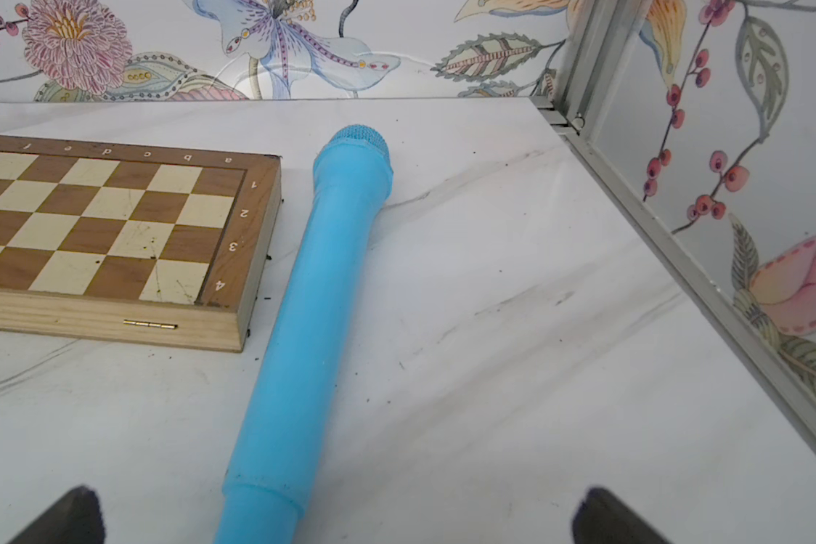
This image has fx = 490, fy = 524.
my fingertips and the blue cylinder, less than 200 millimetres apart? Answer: yep
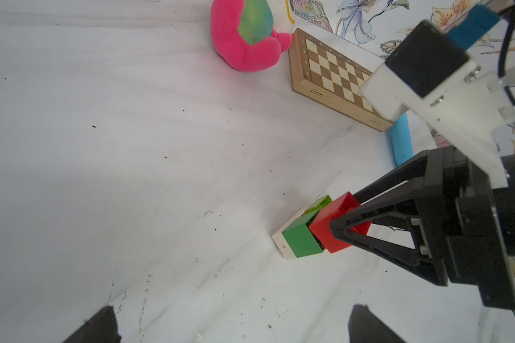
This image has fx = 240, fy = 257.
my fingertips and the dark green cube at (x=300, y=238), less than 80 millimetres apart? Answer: nope
